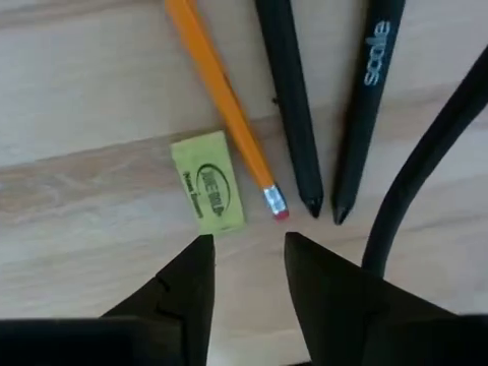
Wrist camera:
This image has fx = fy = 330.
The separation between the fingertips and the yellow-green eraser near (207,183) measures three centimetres.
